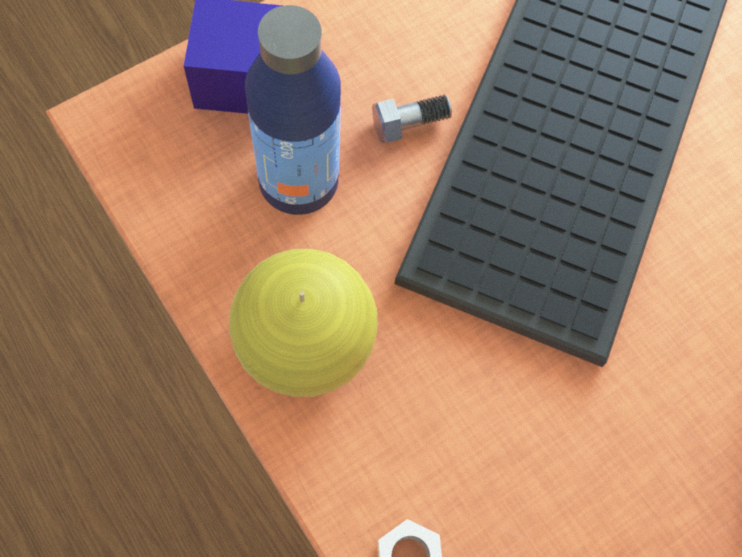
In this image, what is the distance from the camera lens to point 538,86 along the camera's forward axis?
60.4 cm

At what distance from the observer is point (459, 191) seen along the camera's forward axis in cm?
57.9

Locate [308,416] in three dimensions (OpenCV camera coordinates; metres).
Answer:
(-0.035, 0.078, 0.540)

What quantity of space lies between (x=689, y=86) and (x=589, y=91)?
0.065m

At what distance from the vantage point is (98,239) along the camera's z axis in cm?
130.3

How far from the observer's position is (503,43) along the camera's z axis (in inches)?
24.34

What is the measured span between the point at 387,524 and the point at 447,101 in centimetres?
25.7

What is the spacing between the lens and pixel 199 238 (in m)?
0.576

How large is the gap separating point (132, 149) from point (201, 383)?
2.238 ft

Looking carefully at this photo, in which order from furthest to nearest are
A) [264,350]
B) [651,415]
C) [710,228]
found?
[710,228]
[651,415]
[264,350]

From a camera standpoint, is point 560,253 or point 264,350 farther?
point 560,253

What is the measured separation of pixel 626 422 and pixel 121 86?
37.2cm

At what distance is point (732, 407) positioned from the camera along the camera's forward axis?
0.553 meters

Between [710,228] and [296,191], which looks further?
[710,228]

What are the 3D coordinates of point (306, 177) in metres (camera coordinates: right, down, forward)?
(-0.036, -0.057, 0.539)

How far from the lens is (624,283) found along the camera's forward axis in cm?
56.2

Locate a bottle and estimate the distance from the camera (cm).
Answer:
[294, 112], 47.9 cm

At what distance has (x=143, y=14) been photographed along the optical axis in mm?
1436
